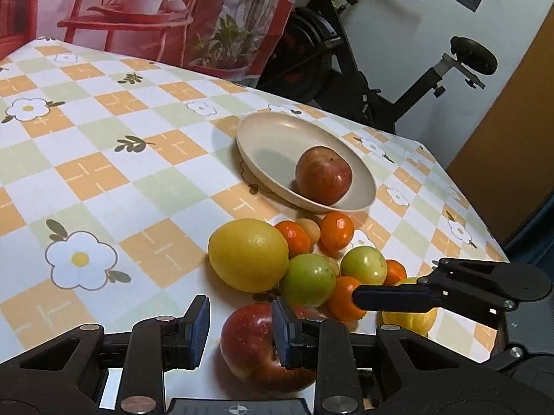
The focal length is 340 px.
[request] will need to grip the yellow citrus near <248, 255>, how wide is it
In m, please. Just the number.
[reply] 0.060
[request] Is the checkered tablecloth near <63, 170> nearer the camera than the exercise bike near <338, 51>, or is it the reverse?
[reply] checkered tablecloth
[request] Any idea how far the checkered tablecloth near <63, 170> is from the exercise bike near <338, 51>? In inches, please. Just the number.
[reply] 52.7
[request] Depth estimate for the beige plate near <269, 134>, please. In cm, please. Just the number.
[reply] 45.1
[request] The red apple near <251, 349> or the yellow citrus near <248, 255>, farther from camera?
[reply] yellow citrus
